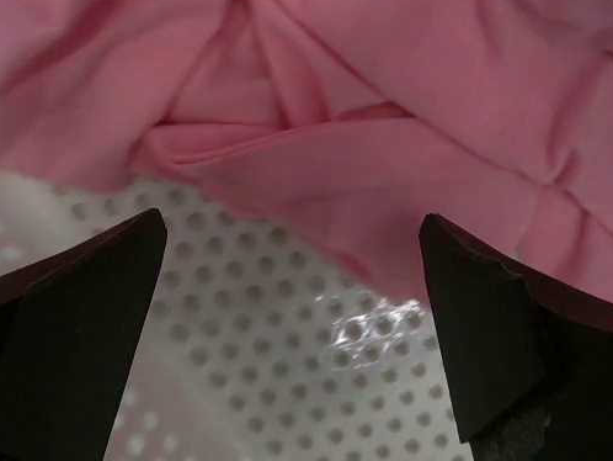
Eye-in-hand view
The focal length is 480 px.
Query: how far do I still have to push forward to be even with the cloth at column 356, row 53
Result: around 6 cm
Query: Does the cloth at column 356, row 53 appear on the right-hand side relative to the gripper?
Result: yes
